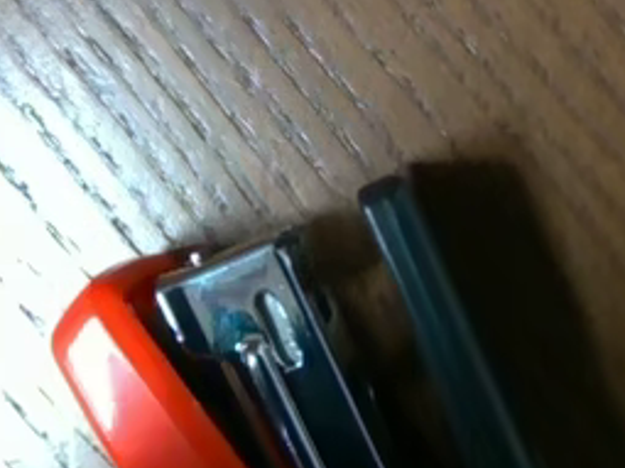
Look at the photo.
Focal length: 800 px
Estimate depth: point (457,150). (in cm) 8.7cm.
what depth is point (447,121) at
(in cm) 8.7cm.
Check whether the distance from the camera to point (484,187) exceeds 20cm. Nope.
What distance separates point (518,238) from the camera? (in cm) 8.8cm.
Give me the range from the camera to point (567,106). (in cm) 8.5cm.
